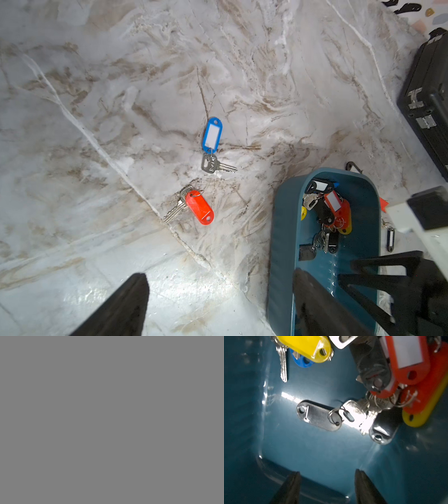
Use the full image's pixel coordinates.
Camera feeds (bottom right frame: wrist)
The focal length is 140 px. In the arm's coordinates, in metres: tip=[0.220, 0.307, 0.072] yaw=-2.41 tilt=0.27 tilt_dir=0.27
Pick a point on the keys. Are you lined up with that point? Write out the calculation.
Keys: pixel (367, 343)
Spot straight below the gripper: (341, 435)
Gap right in the picture ≈ 0.019 m
Gap up in the picture ≈ 0.084 m
Picture right, in the arm's axes = (cos(yaw), sin(yaw)) = (cos(-2.41), sin(-2.41)) = (-0.744, -0.668)
Picture up, in the arm's axes = (-sin(yaw), cos(yaw)) = (0.668, -0.744)
Move = gap right · picture right + gap up · picture up = 0.019 · (-0.744, -0.668) + 0.084 · (0.668, -0.744) = (0.042, -0.075) m
Goal = tip + move = (0.220, 0.307) + (0.042, -0.075) = (0.262, 0.232) m
Length of the move = √(0.042² + (-0.075)²) = 0.086 m
Lined up (within 0.02 m)? 0.086 ≥ 0.02, so no
